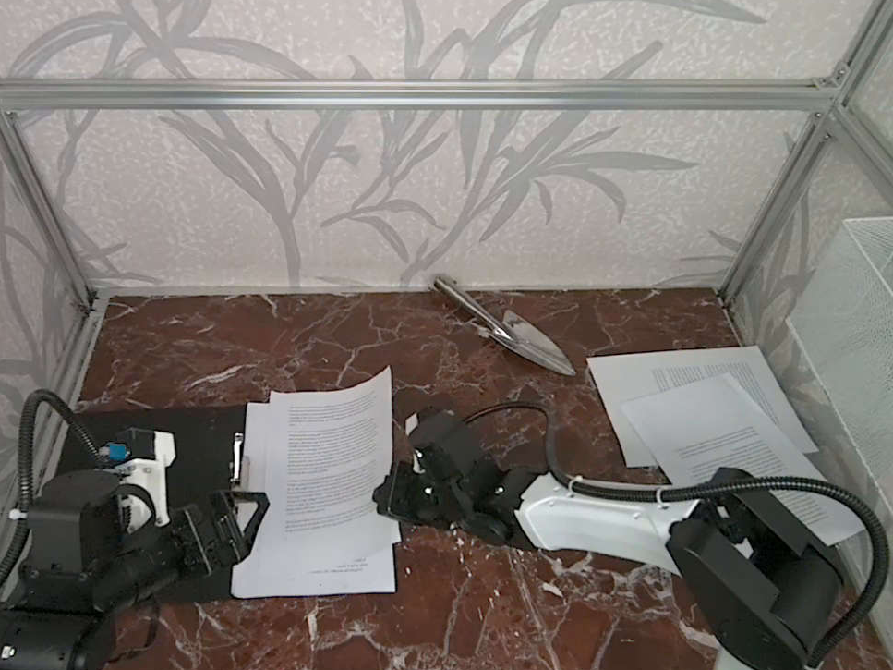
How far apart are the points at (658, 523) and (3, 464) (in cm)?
93.5
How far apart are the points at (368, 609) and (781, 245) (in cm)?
90.4
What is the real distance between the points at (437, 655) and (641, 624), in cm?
26.7
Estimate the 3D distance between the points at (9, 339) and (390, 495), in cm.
66.6
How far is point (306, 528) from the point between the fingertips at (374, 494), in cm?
11.1
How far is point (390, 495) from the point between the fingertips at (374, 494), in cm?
11.1
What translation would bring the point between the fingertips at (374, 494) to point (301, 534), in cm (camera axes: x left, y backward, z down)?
10.1, -2.7, 6.0
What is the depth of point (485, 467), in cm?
73.2
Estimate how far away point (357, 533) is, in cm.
93.9
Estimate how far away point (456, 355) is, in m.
1.154
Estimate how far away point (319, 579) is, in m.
0.898
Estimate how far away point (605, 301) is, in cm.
124.0
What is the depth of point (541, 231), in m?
1.193
